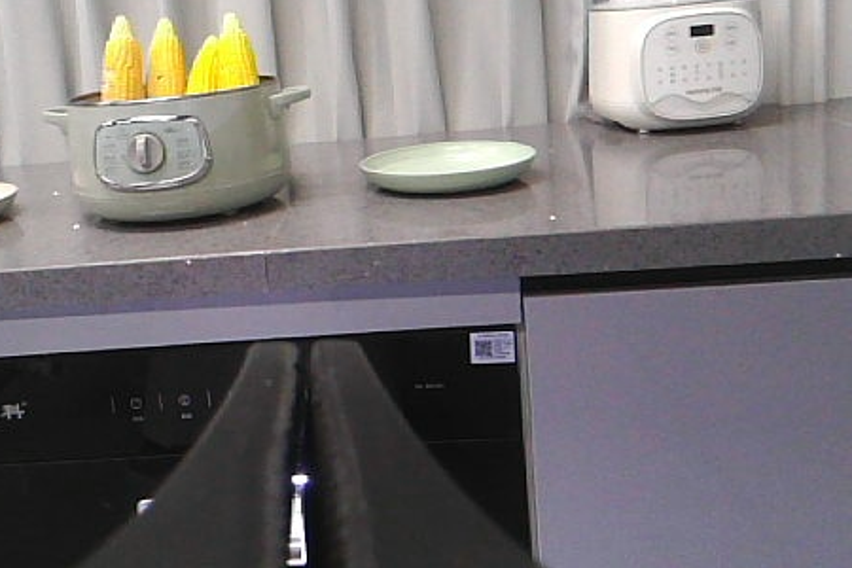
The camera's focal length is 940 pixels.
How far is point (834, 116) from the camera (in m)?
1.239
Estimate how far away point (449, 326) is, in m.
0.861
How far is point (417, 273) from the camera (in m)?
0.840
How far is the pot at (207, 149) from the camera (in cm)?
103.7
